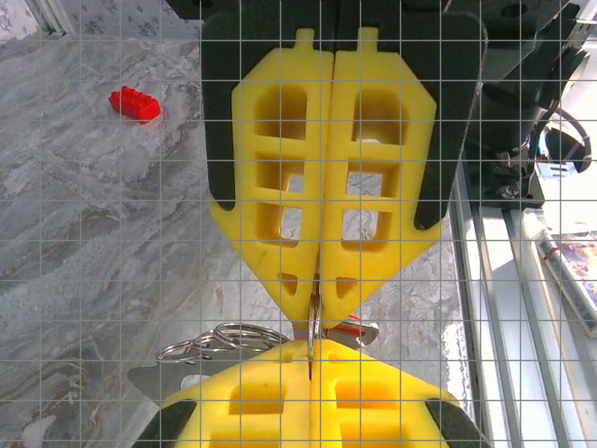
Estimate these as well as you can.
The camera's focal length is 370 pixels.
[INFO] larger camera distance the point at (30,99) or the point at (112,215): point at (30,99)
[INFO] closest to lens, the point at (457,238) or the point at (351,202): point at (351,202)
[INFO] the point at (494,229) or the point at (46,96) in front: point at (494,229)
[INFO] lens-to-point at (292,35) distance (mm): 69
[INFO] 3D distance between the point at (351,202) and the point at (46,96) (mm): 607
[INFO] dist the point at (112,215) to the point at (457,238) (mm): 341
